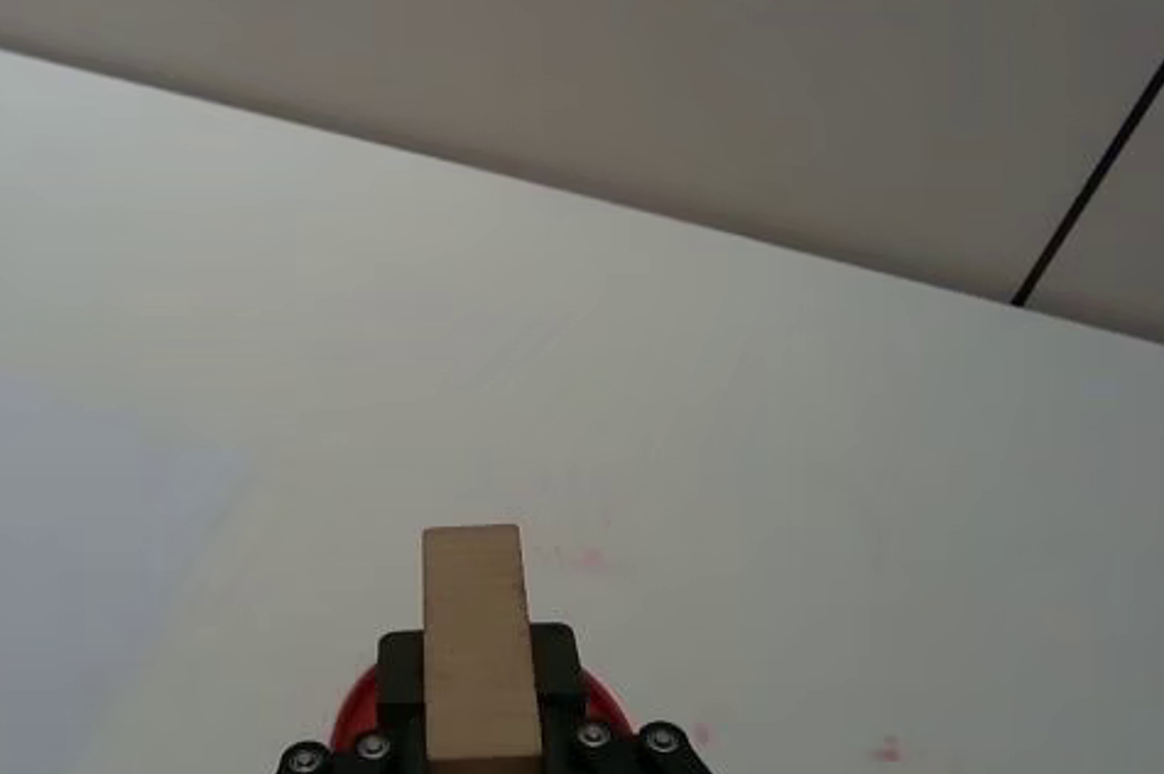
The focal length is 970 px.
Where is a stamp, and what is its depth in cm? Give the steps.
Pixel: (479, 657)
Edge pixels: (425, 682), (532, 675)
Span in pixels = √((532 − 425)² + (682 − 675)²) = 107 px
Real span ≈ 1.8 cm
Distance = focal length × real span / span in pixels = 970 × 1.8 / 107 = 16.3 cm
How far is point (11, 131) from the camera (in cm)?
37.7
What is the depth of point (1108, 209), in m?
0.343
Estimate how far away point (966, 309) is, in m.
0.366
